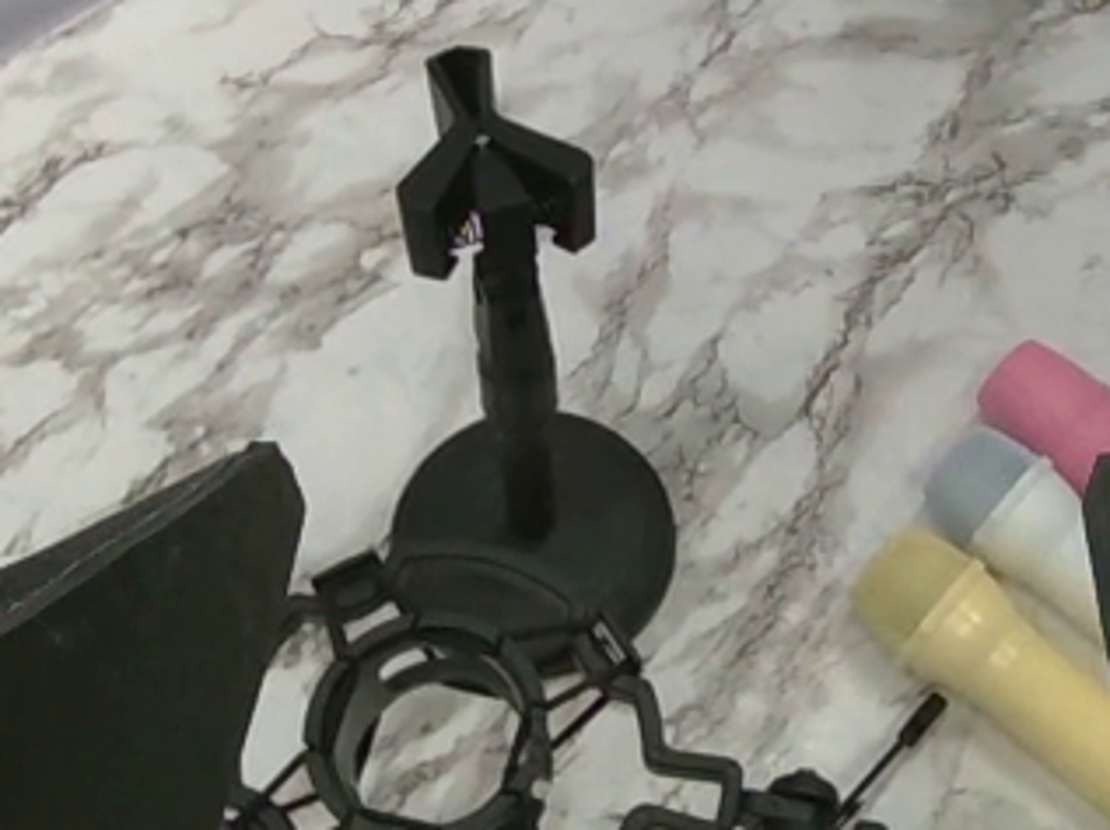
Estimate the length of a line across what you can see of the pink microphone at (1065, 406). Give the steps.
Physical size: about 3.8 cm
Edge pixels: (1034, 448), (1089, 375)
Apparent size = sqrt((1089 - 1034)^2 + (448 - 375)^2) = 91 px
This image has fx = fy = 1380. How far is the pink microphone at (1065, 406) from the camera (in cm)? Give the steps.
Depth = focal length * physical size / apparent size = 1380 * 3.8 / 91 = 57.6 cm
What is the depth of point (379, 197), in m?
0.628
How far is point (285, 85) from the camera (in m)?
0.659
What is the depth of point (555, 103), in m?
0.669
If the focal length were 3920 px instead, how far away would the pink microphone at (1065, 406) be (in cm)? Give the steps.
Depth = focal length * physical size / apparent size = 3920 * 3.8 / 91 = 163.7 cm
